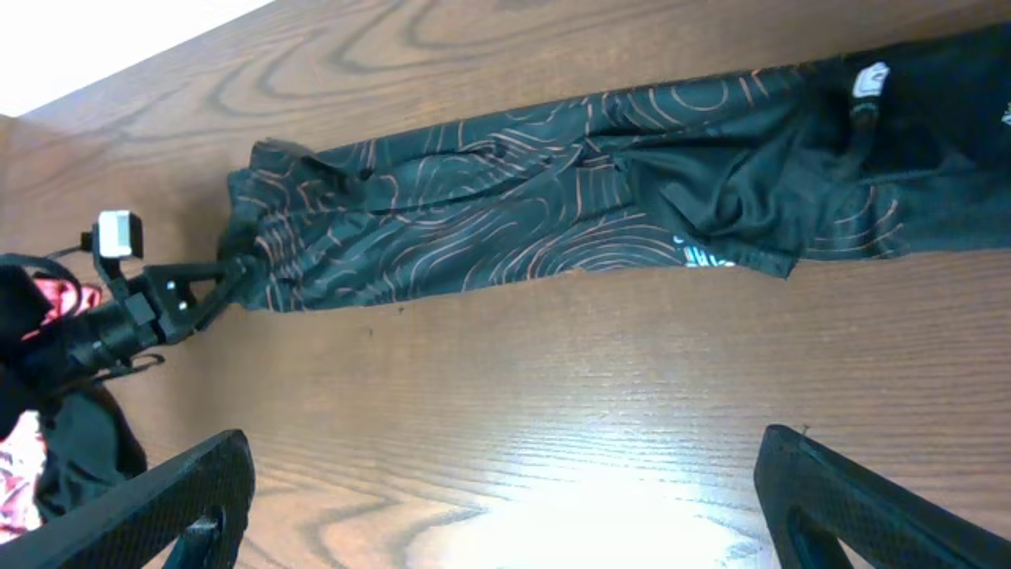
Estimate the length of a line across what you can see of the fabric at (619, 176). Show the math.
True size ≈ 13.2 cm
Edges: (608, 91), (632, 265)
Size in pixels = √((632 - 608)² + (265 - 91)²) = 176 px
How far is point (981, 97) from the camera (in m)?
0.27
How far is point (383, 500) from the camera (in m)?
0.44
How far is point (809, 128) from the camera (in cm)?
29.1
